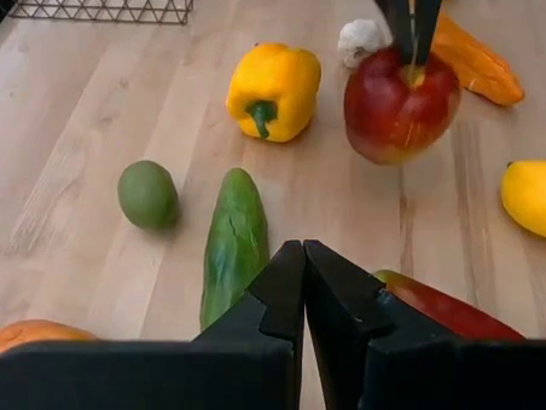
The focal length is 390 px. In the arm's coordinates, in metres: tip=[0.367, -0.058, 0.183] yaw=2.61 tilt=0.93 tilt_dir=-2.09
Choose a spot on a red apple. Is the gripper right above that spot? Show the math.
Red apple: at (401, 102)
Where the gripper would land: (286, 376)
Offset right in the image ≈ 0.075 m
Offset up in the image ≈ 0.143 m
Image right, in the arm's axes = (cos(yaw), sin(yaw)) = (cos(2.61), sin(2.61)) = (-0.862, 0.507)
Image up, in the arm's axes = (-sin(yaw), cos(yaw)) = (-0.507, -0.862)
Move = offset right · image right + offset up · image up = 0.075 · (-0.862, 0.507) + 0.143 · (-0.507, -0.862) = (-0.137, -0.085) m
New position = tip + move = (0.367, -0.058) + (-0.137, -0.085) = (0.230, -0.143) m
Distance to move = √((-0.137)² + (-0.085)²) = 0.161 m
Lined up (within 0.02 m)? 0.161 ≥ 0.02, so no
